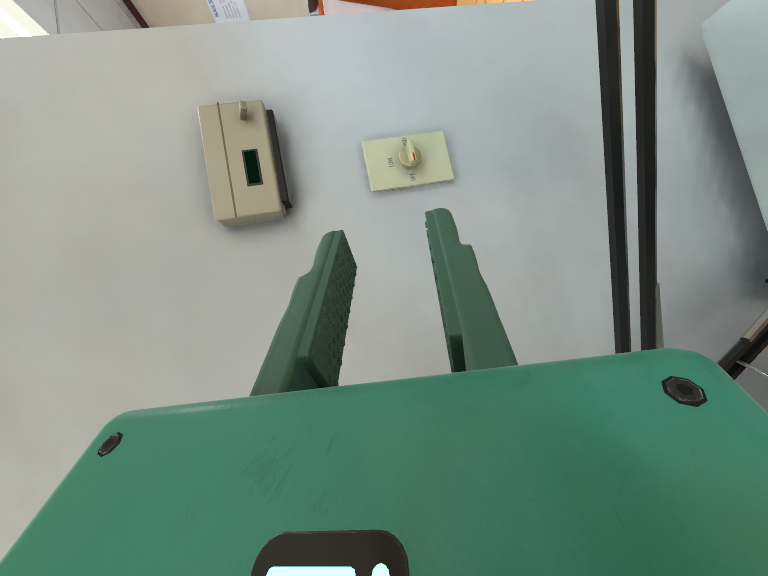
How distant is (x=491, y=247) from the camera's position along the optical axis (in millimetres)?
389

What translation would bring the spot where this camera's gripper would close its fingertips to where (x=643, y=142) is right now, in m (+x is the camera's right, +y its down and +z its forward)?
(0.151, -0.056, 0.026)

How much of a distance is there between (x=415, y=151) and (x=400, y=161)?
24mm

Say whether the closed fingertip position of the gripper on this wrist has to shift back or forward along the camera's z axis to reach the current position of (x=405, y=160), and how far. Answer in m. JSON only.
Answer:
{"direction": "forward", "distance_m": 0.230}

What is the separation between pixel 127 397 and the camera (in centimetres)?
32.4

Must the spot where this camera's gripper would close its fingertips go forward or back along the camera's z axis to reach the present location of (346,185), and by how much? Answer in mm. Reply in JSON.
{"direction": "forward", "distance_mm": 235}

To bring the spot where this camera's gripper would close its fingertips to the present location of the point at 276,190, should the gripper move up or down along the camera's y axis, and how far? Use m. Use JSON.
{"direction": "up", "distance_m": 0.086}

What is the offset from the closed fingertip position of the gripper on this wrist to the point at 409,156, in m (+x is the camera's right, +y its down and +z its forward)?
(0.030, -0.138, 0.222)

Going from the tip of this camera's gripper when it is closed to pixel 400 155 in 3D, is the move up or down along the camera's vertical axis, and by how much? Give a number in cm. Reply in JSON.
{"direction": "up", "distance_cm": 14.3}

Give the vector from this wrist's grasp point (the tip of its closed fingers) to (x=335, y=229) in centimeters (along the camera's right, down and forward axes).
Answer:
(-6.5, -4.6, 22.6)

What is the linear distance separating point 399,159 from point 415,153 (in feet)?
0.077

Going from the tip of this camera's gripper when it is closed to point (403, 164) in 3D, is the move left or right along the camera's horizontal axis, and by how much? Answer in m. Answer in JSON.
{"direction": "right", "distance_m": 0.023}

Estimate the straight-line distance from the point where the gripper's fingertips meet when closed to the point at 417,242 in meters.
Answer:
0.242

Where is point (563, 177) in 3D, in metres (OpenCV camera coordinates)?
(0.258, -0.159, 0.413)

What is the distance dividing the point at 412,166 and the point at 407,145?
0.084 feet

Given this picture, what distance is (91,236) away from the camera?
33.8cm

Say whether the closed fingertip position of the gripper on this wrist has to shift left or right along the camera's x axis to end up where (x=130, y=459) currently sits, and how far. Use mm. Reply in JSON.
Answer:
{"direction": "left", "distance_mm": 47}

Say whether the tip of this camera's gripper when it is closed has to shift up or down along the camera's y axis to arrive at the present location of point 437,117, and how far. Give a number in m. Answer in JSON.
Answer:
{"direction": "up", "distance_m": 0.210}

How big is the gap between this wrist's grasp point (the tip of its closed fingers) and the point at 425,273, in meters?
0.238

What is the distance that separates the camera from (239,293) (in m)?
0.349
